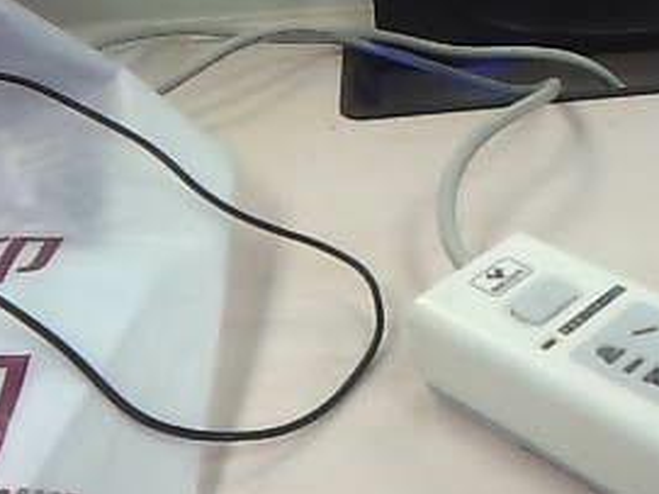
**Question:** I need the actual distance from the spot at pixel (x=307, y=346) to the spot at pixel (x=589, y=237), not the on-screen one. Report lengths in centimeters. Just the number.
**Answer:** 11.9

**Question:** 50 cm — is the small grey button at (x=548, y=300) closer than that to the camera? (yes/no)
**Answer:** Yes.

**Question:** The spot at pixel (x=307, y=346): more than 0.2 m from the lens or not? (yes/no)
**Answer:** Yes.

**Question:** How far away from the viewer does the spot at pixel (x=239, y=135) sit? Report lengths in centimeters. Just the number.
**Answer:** 53.5

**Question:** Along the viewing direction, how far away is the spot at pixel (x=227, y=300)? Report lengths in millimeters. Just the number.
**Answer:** 416

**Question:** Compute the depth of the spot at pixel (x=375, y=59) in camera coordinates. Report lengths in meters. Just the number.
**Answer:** 0.591

